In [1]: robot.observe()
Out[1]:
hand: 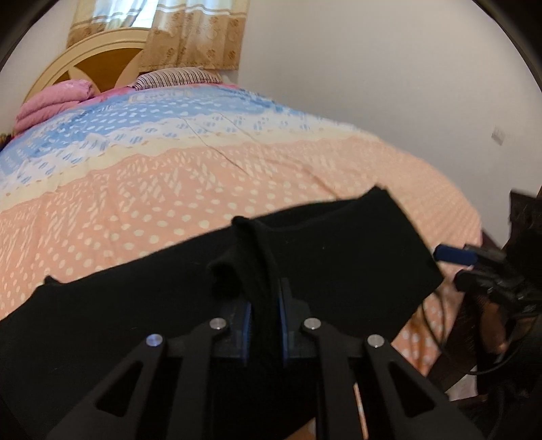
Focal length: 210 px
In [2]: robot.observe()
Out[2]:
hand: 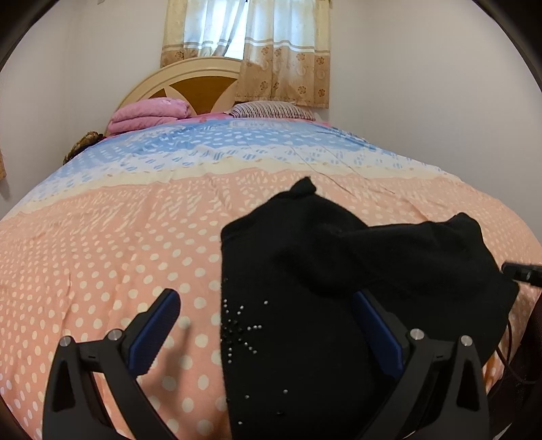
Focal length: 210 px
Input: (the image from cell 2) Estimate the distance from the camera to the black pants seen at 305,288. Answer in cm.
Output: 13.7
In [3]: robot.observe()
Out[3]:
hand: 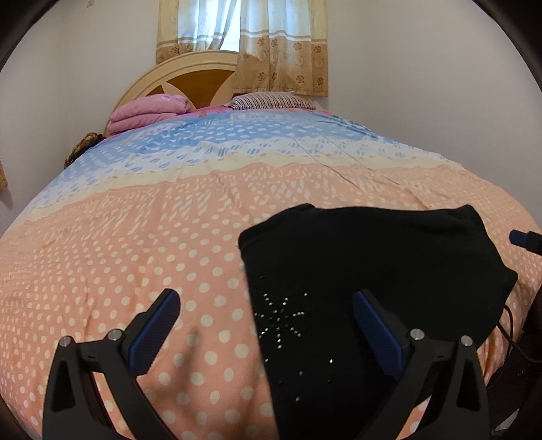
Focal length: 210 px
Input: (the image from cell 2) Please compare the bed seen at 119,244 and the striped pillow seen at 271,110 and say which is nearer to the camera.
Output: bed
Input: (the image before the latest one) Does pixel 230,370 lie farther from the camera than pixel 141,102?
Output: Nope.
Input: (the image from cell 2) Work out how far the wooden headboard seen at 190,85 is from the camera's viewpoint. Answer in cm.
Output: 133.0
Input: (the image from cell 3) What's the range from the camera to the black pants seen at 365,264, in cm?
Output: 14.7
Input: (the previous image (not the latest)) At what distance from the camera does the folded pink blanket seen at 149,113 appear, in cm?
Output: 107.1
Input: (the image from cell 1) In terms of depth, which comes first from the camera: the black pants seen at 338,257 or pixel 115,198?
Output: black pants seen at 338,257
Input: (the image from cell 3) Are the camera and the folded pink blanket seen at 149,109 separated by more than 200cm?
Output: Nope.
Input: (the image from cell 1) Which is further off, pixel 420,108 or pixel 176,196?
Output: pixel 420,108
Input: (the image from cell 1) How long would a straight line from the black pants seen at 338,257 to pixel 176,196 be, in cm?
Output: 18.0
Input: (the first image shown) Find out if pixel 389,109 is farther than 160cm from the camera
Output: Nope.
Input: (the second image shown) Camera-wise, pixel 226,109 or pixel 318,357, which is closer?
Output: pixel 318,357
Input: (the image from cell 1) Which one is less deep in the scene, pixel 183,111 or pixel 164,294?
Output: pixel 164,294
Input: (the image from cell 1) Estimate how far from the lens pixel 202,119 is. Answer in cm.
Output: 46.0
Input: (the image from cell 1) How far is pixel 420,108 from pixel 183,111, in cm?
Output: 125.2
